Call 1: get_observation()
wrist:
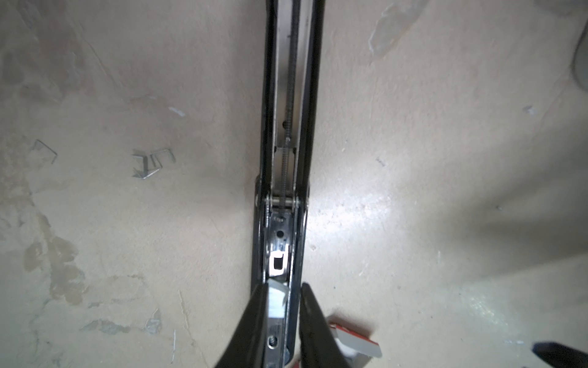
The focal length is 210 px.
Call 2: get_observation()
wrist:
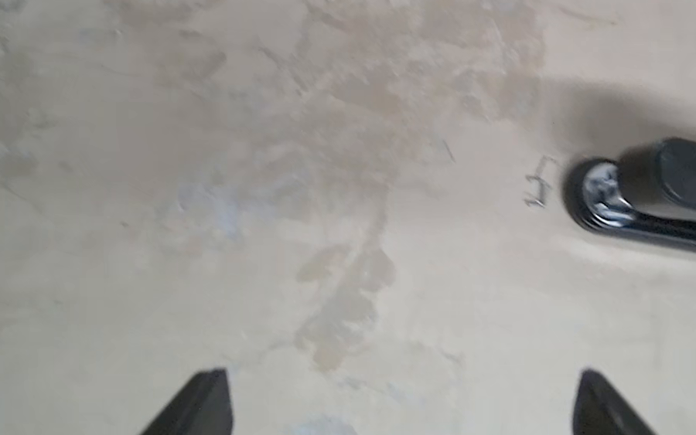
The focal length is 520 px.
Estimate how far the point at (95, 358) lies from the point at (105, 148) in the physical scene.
It's about 9.5 centimetres.
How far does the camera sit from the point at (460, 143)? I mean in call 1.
Roughly 11.4 centimetres.
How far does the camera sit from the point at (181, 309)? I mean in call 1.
Roughly 15.9 centimetres from the viewpoint.
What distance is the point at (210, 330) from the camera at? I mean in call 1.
I'd estimate 16.5 centimetres.
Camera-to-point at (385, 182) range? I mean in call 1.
Looks like 12.3 centimetres.
